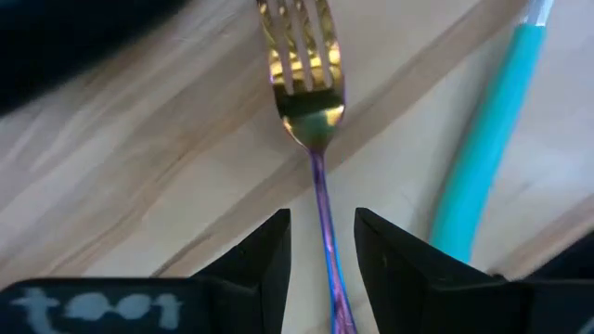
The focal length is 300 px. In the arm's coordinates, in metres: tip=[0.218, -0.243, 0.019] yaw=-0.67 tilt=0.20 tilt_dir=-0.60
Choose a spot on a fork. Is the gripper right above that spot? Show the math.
Fork: at (303, 52)
Where the gripper would land: (302, 181)
Gap right in the picture ≈ -0.002 m
Gap up in the picture ≈ 0.059 m
Picture right, in the arm's axes = (cos(yaw), sin(yaw)) = (cos(-0.67), sin(-0.67)) = (0.784, -0.621)
Picture up, in the arm's axes = (-sin(yaw), cos(yaw)) = (0.621, 0.784)
Move = gap right × picture right + gap up × picture up = -0.002 × (0.784, -0.621) + 0.059 × (0.621, 0.784) = (0.035, 0.047) m
Goal = tip + move = (0.218, -0.243) + (0.035, 0.047) = (0.253, -0.196) m
Distance to move = √(0.035² + 0.047²) = 0.059 m
Lined up (within 0.02 m)? 0.059 ≥ 0.02, so no
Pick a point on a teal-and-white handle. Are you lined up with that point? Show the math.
Teal-and-white handle: at (460, 207)
Where the gripper would land: (302, 181)
Gap right in the picture ≈ 0.082 m
Gap up in the picture ≈ -0.017 m
Picture right, in the arm's axes = (cos(yaw), sin(yaw)) = (cos(-0.67), sin(-0.67)) = (0.784, -0.621)
Picture up, in the arm's axes = (-sin(yaw), cos(yaw)) = (0.621, 0.784)
Move = gap right × picture right + gap up × picture up = 0.082 × (0.784, -0.621) + (-0.017) × (0.621, 0.784) = (0.054, -0.064) m
Goal = tip + move = (0.218, -0.243) + (0.054, -0.064) = (0.272, -0.307) m
Distance to move = √(0.054² + (-0.064)²) = 0.084 m
Lined up (within 0.02 m)? 0.084 ≥ 0.02, so no
